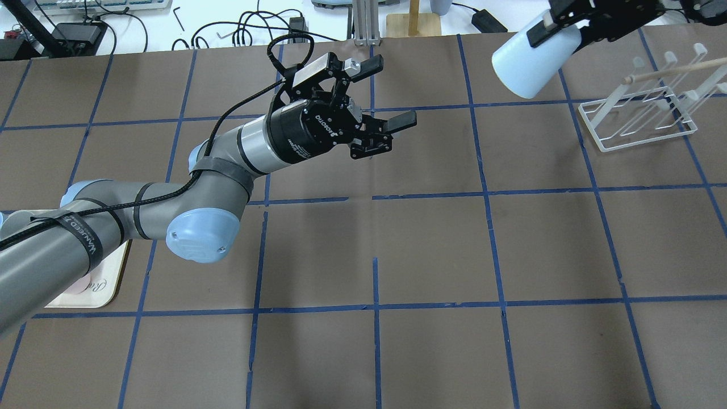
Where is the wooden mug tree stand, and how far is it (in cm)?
(414, 23), 114.8 cm
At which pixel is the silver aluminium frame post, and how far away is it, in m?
(366, 12), 0.970 m
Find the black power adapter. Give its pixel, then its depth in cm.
(69, 39), 122.2 cm
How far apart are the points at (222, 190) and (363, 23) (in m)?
0.685
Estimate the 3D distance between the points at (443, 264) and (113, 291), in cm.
68.7
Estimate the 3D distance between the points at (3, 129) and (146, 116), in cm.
37.9
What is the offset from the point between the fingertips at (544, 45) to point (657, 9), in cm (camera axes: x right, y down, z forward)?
10.1, -2.0, -5.0
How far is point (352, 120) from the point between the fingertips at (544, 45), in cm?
25.2
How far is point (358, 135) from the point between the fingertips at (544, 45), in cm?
25.3
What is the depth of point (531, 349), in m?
0.740
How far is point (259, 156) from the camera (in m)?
0.517
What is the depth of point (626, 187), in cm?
86.3
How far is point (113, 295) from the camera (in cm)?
82.3
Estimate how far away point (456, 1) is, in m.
1.224
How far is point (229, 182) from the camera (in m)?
0.512
